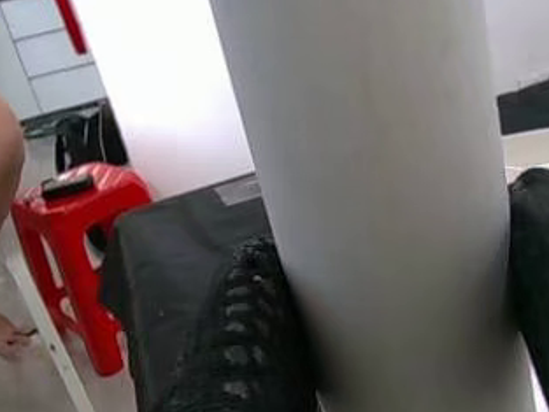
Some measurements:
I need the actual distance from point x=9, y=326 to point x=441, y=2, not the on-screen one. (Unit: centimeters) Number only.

128.5

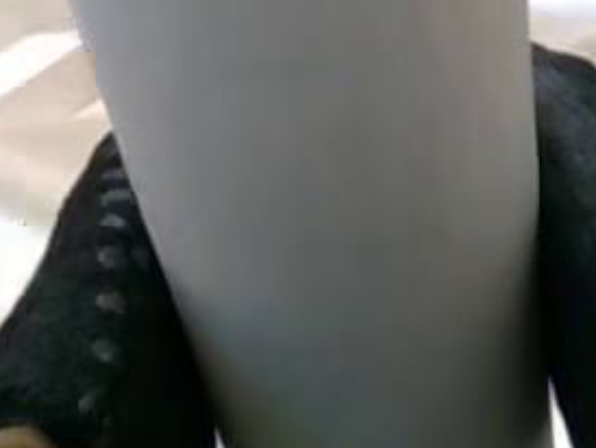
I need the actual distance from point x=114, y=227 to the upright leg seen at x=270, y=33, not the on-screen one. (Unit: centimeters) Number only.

2.4

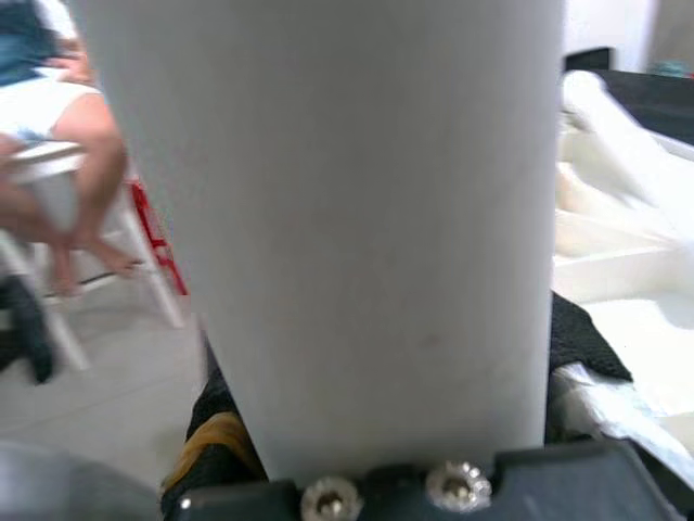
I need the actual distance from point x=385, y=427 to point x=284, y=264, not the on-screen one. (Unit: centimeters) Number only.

2.9

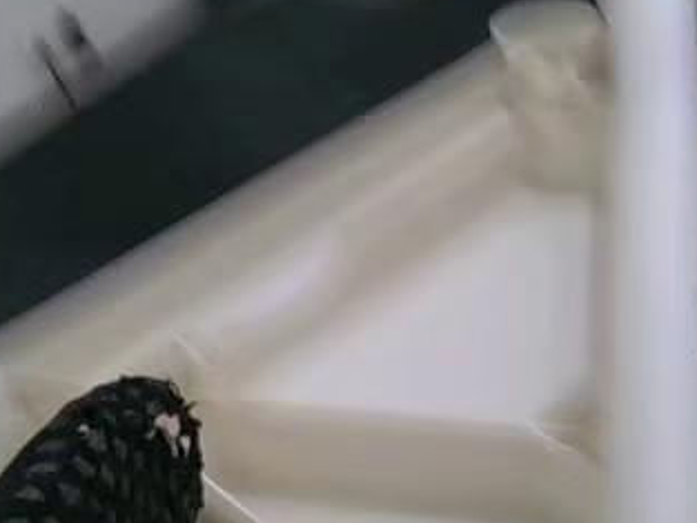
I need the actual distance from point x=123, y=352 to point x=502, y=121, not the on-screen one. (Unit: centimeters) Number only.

20.3

